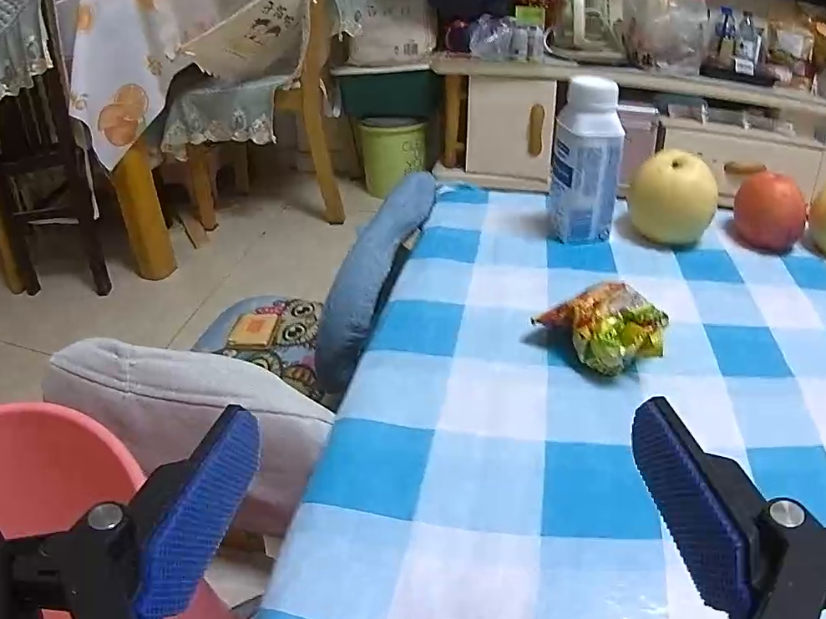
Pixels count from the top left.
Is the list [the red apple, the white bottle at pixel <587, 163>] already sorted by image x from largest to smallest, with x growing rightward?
Yes.

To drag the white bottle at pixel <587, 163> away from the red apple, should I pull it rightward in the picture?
No.

